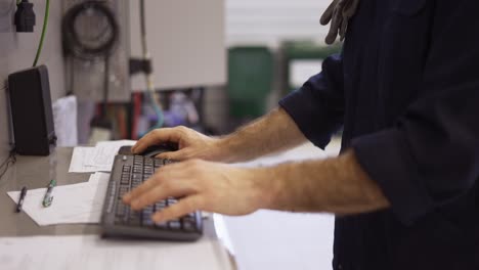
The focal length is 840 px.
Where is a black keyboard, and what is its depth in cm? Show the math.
Position in the image: (142, 219)
Endpoints: (111, 175), (192, 240)
Size in pixels = √((192 − 111)² + (240 − 175)²) = 104 px
Actual size ≈ 14.5 cm
Distance = focal length × actual size / size in pixels = 840 × 14.5 / 104 = 117.1 cm
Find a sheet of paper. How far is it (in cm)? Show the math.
Position in the image: (68, 203)
Endpoints: (24, 210), (104, 194)
Size in pixels = √((104 − 24)² + (210 − 194)²) = 82 px
Actual size ≈ 12.7 cm
Distance = focal length × actual size / size in pixels = 840 × 12.7 / 82 = 130.1 cm
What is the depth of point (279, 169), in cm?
116.7
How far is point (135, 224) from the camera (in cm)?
114.5
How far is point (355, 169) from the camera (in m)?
1.134
